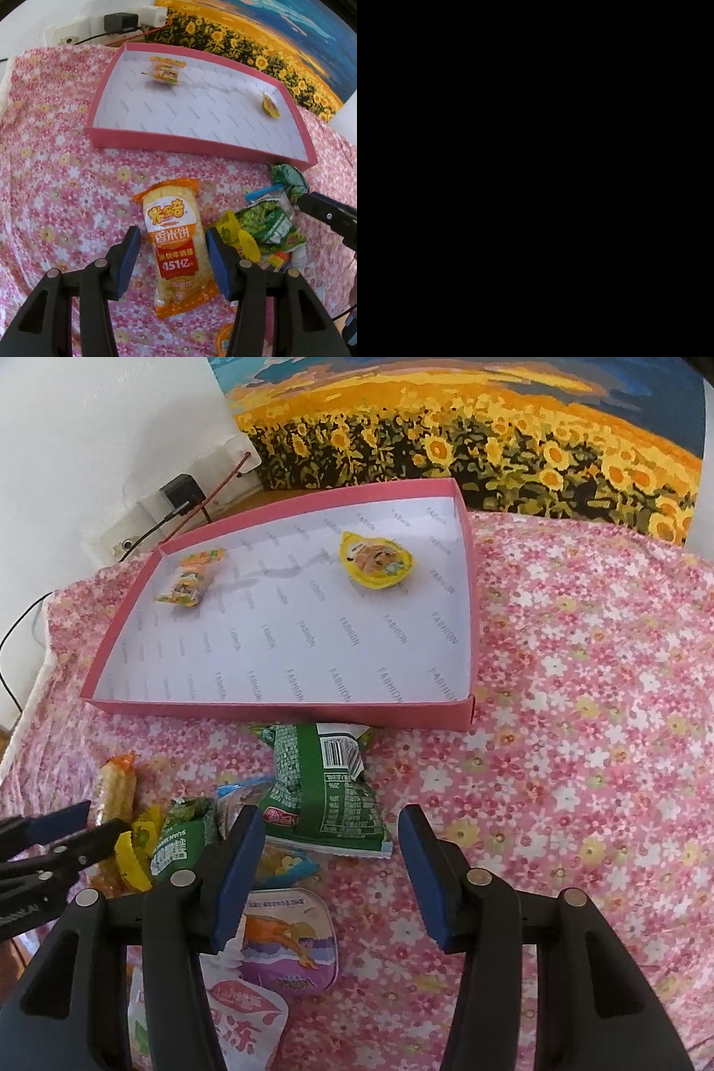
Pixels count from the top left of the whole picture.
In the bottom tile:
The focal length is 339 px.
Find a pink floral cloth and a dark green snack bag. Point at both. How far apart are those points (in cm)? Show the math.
Pink floral cloth: pixel (607, 714), depth: about 12.5 cm
Dark green snack bag: pixel (327, 791), depth: about 12.2 cm
Gap across the image: about 13.9 cm
Depth gap = 12.5 - 12.2 = 0.3 cm
Straight-line distance = sqrt(gap across the image^2 + depth gap^2) = sqrt(13.9^2 + 0.3^2) = 13.9 cm
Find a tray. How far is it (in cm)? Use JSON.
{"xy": [277, 706], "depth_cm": 15.1}
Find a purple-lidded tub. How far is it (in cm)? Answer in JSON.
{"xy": [291, 939], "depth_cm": 11.4}
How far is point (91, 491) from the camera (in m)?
0.266
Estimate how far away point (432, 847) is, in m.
0.081
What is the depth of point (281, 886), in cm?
13.3
